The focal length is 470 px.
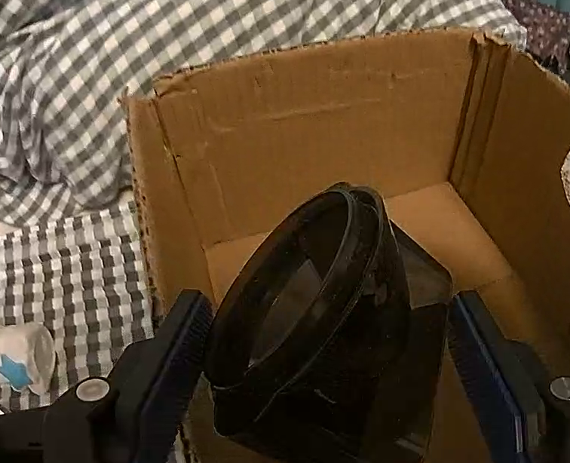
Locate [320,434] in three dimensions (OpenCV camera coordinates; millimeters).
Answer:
(7, 44, 95)

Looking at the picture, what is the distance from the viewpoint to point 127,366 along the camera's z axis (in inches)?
3.47

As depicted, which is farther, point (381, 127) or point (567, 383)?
point (381, 127)

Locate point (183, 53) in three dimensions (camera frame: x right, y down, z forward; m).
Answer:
(-0.077, -0.129, 0.319)

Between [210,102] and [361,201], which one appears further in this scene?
[210,102]

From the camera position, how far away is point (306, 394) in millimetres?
92

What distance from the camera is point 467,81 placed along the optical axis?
0.943 ft

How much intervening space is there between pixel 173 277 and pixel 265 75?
0.129m

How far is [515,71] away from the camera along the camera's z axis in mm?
243

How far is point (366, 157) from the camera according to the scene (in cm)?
31.9

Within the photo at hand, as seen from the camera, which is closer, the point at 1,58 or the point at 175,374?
the point at 175,374

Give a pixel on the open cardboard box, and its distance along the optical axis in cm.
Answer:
[317, 116], 28.0 cm

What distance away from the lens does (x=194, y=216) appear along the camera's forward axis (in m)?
0.313

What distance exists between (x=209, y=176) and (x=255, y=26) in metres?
0.124

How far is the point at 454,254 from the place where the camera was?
325mm

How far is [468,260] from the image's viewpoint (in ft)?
1.049

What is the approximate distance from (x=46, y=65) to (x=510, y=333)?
384 millimetres

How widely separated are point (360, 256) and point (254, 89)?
18.0cm
